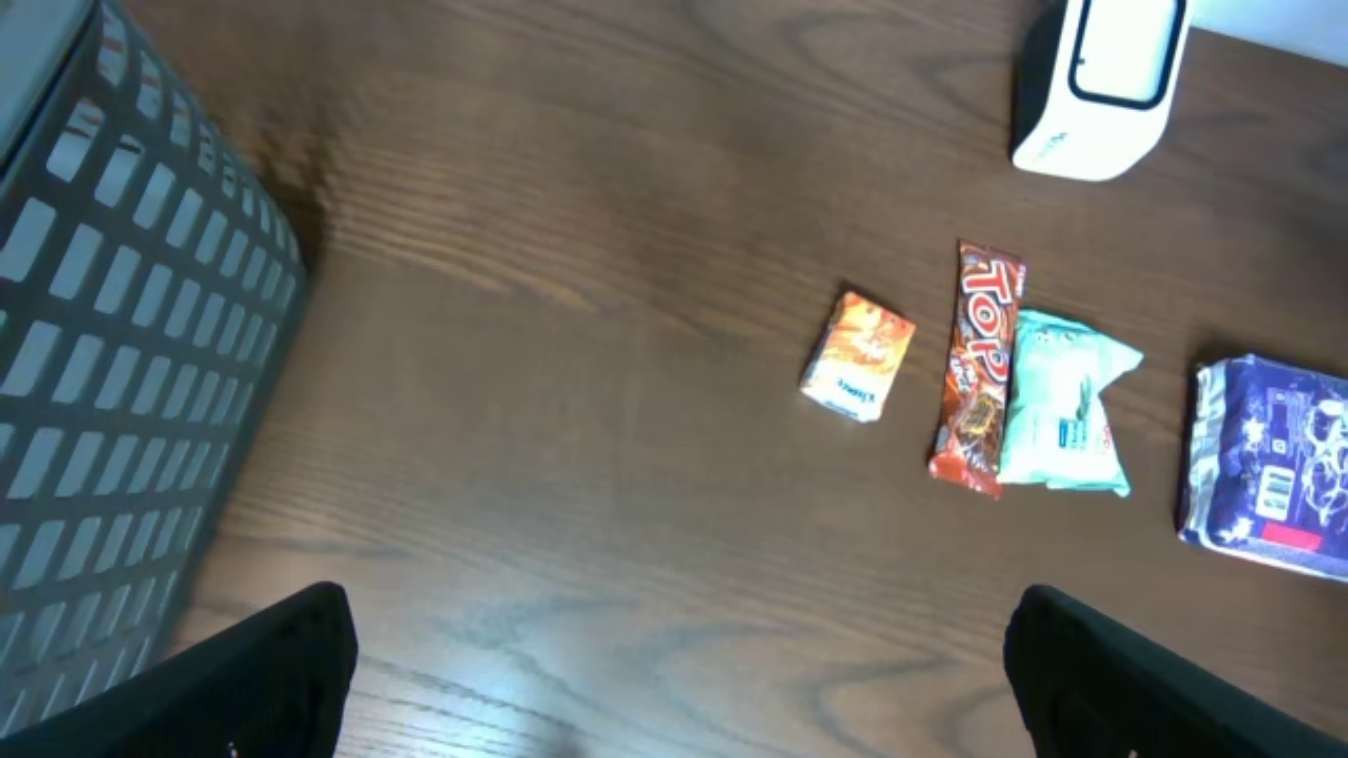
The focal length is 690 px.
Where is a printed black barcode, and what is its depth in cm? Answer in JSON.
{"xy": [1279, 476], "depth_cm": 43.3}
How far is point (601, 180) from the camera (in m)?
0.489
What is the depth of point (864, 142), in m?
0.514
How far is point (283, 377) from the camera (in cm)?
44.6
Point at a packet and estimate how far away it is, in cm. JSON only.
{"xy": [1060, 453], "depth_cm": 44.9}
